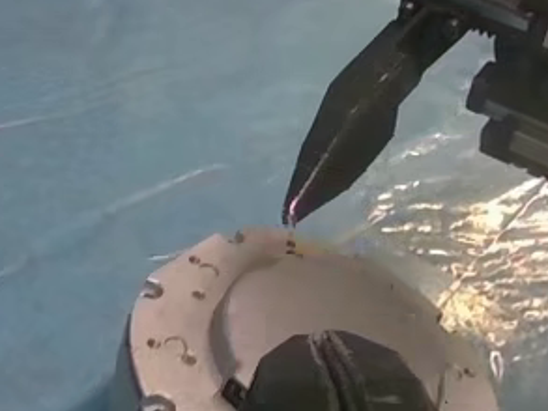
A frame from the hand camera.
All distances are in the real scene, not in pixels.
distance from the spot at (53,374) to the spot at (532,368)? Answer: 0.166 m
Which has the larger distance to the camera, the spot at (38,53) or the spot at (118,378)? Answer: the spot at (38,53)
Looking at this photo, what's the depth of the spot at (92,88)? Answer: 0.325 m
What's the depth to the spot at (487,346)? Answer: 0.262 m
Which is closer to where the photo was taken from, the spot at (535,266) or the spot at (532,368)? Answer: the spot at (532,368)
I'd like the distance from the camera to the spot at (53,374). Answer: 0.192 m
